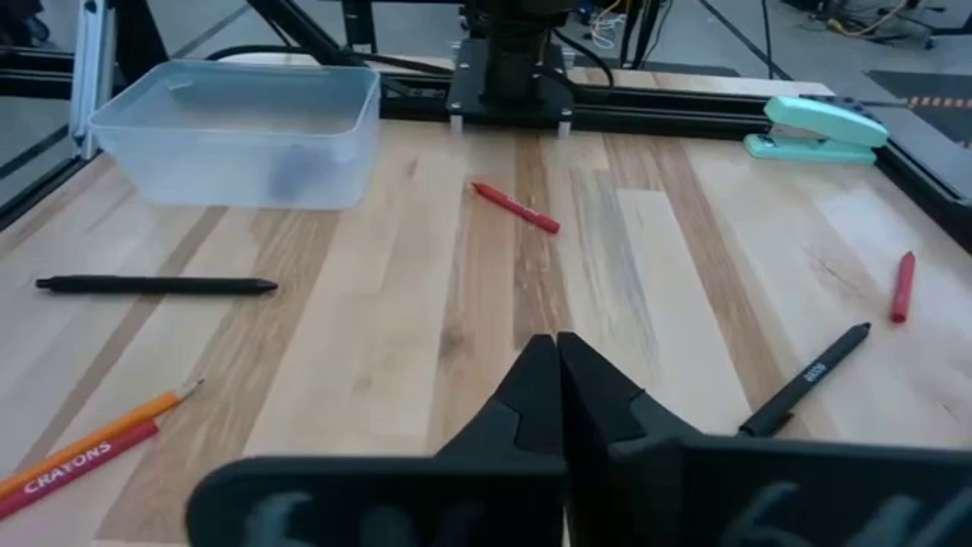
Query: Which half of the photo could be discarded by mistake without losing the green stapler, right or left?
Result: Left
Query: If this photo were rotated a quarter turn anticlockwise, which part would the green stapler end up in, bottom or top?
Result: Top
